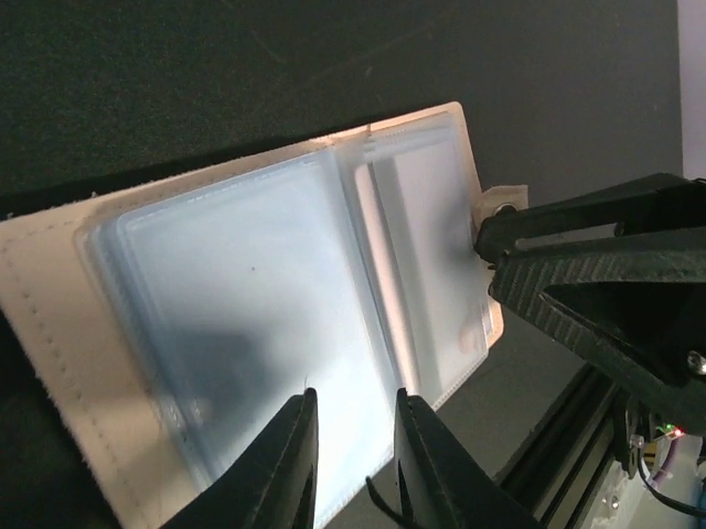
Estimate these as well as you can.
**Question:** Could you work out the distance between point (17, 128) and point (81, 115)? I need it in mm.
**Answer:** 11

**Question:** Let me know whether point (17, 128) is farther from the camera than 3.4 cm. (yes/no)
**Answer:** yes

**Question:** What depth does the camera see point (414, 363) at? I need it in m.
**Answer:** 0.146

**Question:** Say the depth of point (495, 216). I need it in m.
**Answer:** 0.171

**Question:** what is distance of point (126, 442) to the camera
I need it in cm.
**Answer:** 8.8

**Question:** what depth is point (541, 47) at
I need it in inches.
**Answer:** 9.1

